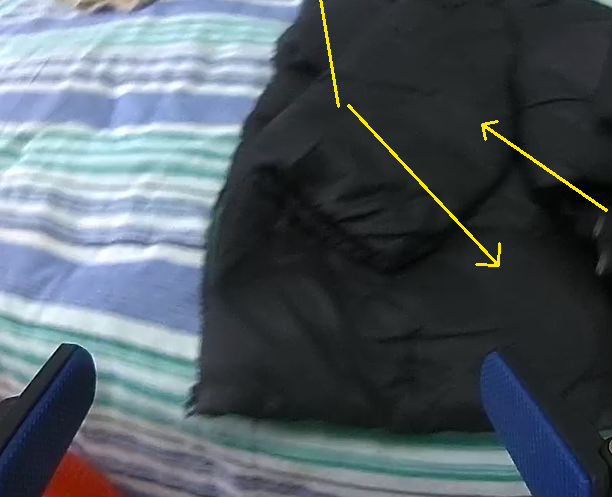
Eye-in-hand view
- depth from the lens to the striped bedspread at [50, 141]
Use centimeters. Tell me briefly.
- Roughly 39.9 cm.
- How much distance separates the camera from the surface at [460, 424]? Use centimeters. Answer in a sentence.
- It's 20.7 cm away.
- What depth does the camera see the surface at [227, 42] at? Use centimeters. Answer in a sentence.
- It's roughly 47.1 cm from the lens.
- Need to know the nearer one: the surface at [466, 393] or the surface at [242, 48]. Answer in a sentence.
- That's the surface at [466, 393].
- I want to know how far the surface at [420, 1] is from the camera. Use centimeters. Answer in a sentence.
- The camera is 38.6 cm from the surface at [420, 1].
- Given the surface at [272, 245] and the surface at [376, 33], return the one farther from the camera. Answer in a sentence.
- My answer is the surface at [376, 33].
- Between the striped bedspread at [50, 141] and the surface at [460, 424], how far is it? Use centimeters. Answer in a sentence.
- I get 42.6 cm.
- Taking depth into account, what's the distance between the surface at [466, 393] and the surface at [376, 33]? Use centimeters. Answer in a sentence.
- It's about 28.6 cm.
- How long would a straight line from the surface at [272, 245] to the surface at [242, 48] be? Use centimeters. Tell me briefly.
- Approximately 29.2 cm.
